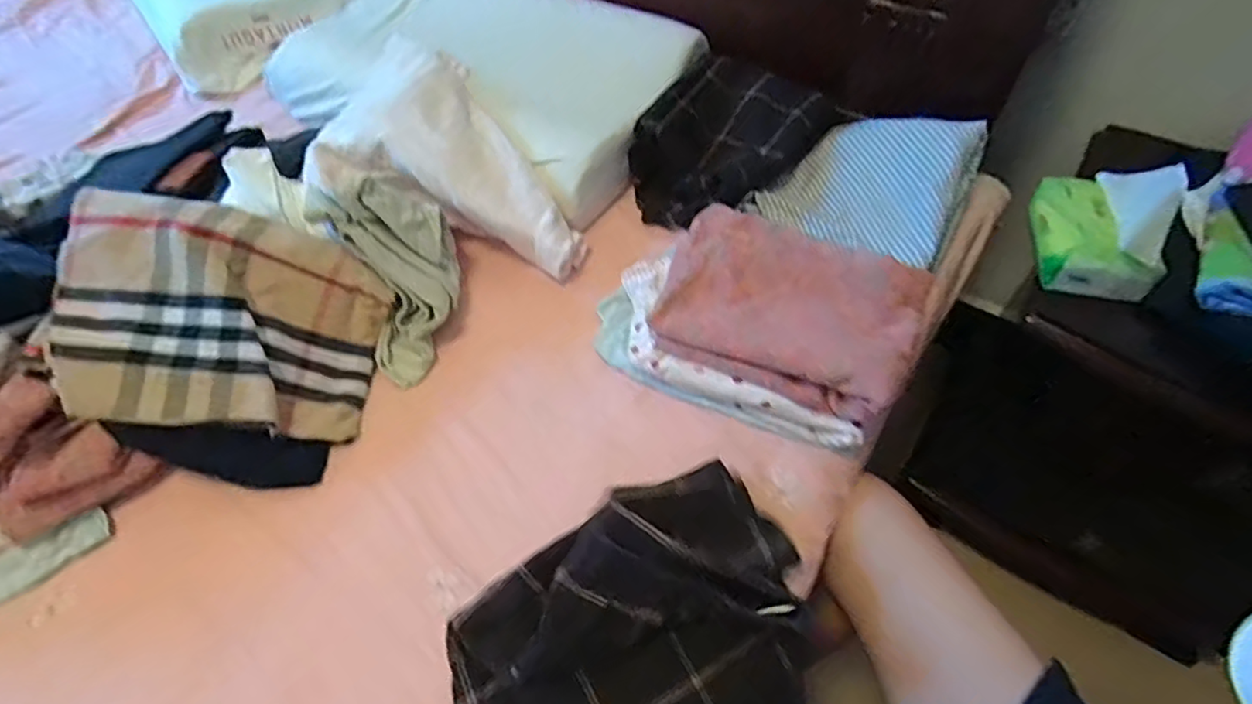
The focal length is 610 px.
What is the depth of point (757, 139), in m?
0.77
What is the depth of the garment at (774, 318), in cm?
59.7
